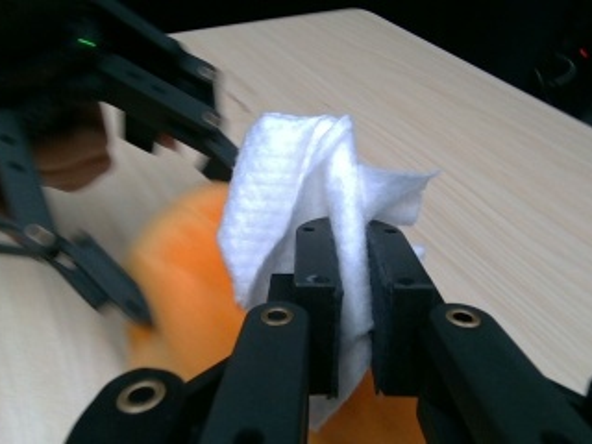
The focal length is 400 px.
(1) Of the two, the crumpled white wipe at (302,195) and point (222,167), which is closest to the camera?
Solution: The crumpled white wipe at (302,195) is in front.
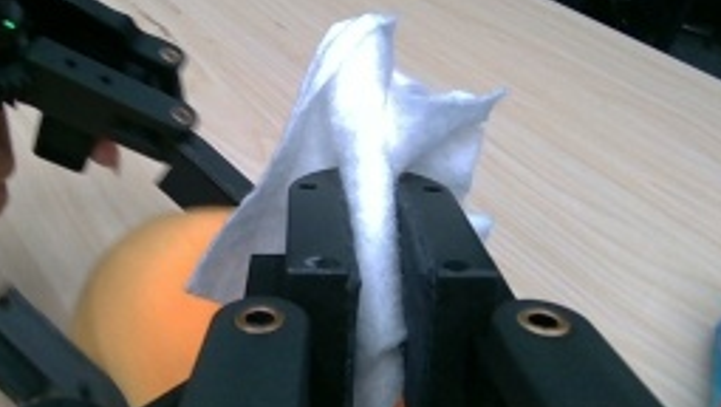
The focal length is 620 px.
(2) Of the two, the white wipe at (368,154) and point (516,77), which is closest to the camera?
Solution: The white wipe at (368,154) is in front.
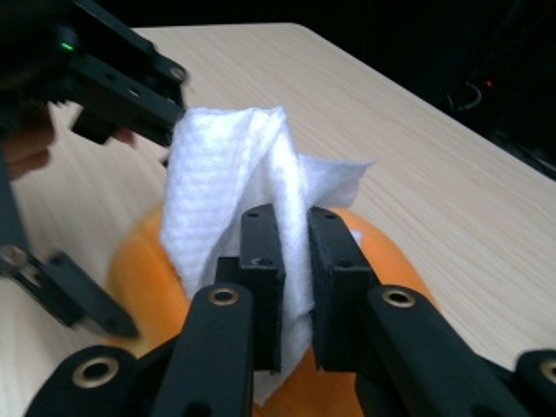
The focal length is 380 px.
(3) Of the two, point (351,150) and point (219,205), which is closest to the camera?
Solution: Point (219,205) is in front.
